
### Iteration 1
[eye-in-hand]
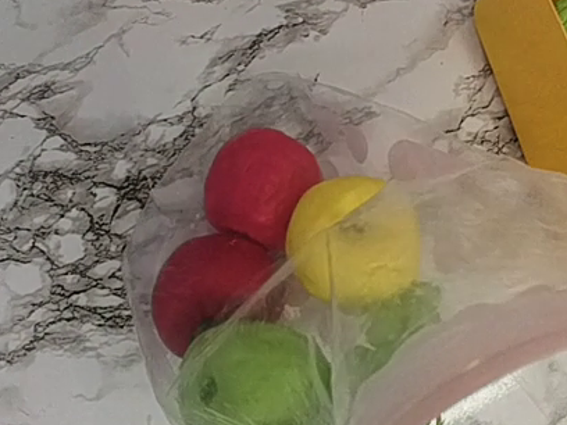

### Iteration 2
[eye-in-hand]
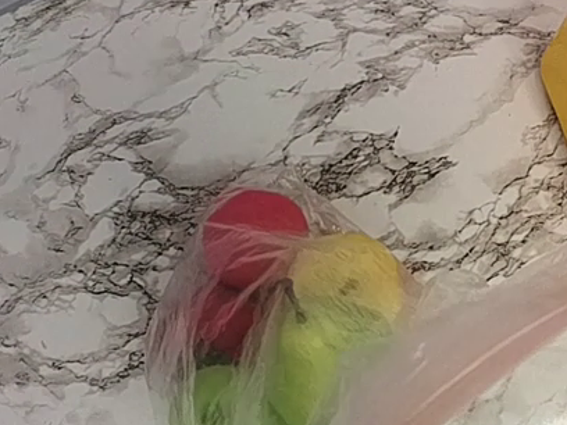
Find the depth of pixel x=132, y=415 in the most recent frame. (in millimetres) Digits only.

331

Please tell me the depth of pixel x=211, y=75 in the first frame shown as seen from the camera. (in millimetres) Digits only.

350

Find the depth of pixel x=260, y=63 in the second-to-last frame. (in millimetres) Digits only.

355

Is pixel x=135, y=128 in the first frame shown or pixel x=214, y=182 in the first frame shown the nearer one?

pixel x=214, y=182 in the first frame shown

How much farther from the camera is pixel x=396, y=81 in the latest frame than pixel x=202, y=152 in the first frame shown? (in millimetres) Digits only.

58

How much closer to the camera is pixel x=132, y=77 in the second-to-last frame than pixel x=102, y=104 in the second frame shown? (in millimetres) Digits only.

53

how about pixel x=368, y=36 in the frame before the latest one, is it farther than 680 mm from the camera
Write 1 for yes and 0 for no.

0

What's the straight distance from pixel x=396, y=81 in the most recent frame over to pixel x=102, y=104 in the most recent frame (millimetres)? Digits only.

264

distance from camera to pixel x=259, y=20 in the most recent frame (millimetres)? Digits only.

415

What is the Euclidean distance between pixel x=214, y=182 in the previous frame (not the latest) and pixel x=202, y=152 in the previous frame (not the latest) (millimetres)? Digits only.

68

